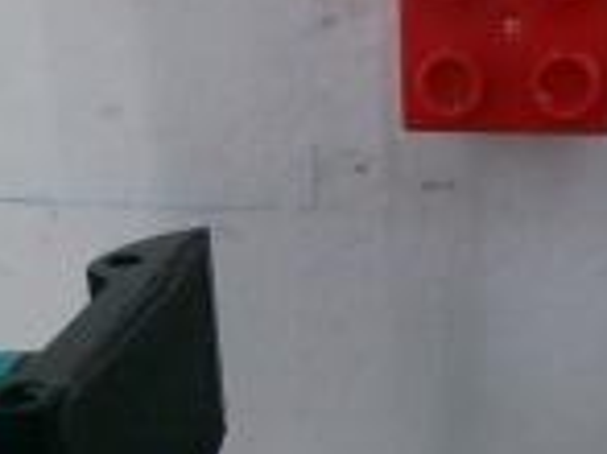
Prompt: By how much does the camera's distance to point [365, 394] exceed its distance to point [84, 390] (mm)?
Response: 115

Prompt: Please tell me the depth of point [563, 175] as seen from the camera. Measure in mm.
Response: 165

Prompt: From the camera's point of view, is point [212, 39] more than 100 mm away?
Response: Yep.

